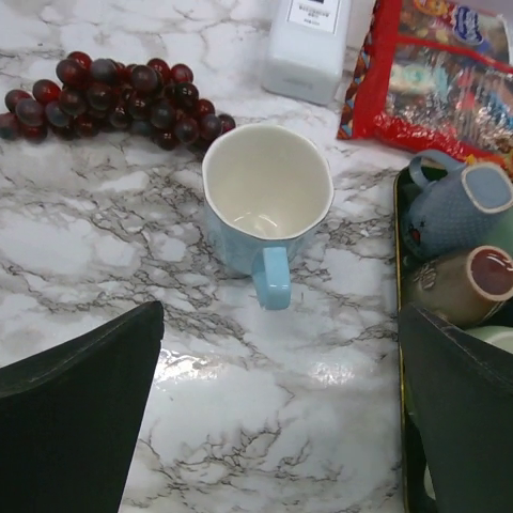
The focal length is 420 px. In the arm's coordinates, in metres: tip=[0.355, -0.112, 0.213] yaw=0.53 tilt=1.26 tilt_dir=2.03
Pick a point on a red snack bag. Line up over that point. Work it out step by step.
Red snack bag: at (455, 75)
Spot straight below the gripper: (237, 376)
Gap right in the image ≈ 0.200 m
Gap up in the image ≈ 0.292 m
Image right, in the arm's axes = (cos(yaw), sin(yaw)) = (cos(0.53), sin(0.53)) = (0.863, 0.506)
Image up, in the arm's axes = (-sin(yaw), cos(yaw)) = (-0.506, 0.863)
Move = gap right · image right + gap up · image up = 0.200 · (0.863, 0.506) + 0.292 · (-0.506, 0.863) = (0.025, 0.353) m
Target = tip + move = (0.355, -0.112) + (0.025, 0.353) = (0.380, 0.241) m
Length of the move = √(0.025² + 0.353²) = 0.354 m
Lined up before the move (within 0.02 m)? 0.354 ≥ 0.02, so no
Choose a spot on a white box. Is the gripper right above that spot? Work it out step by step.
White box: at (306, 44)
Spot straight below the gripper: (237, 376)
Gap right in the image ≈ 0.044 m
Gap up in the image ≈ 0.295 m
Image right, in the arm's axes = (cos(yaw), sin(yaw)) = (cos(0.53), sin(0.53)) = (0.863, 0.506)
Image up, in the arm's axes = (-sin(yaw), cos(yaw)) = (-0.506, 0.863)
Move = gap right · image right + gap up · image up = 0.044 · (0.863, 0.506) + 0.295 · (-0.506, 0.863) = (-0.111, 0.277) m
Target = tip + move = (0.355, -0.112) + (-0.111, 0.277) = (0.244, 0.165) m
Length of the move = √((-0.111)² + 0.277²) = 0.298 m
Lined up (within 0.02 m)? 0.298 ≥ 0.02, so no
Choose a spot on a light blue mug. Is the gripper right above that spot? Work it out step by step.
Light blue mug: at (265, 204)
Spot straight below the gripper: (237, 376)
Gap right in the image ≈ 0.009 m
Gap up in the image ≈ 0.114 m
Image right, in the arm's axes = (cos(yaw), sin(yaw)) = (cos(0.53), sin(0.53)) = (0.863, 0.506)
Image up, in the arm's axes = (-sin(yaw), cos(yaw)) = (-0.506, 0.863)
Move = gap right · image right + gap up · image up = 0.009 · (0.863, 0.506) + 0.114 · (-0.506, 0.863) = (-0.050, 0.103) m
Target = tip + move = (0.355, -0.112) + (-0.050, 0.103) = (0.305, -0.009) m
Length of the move = √((-0.050)² + 0.103²) = 0.114 m
Lined up (within 0.02 m)? 0.114 ≥ 0.02, so no
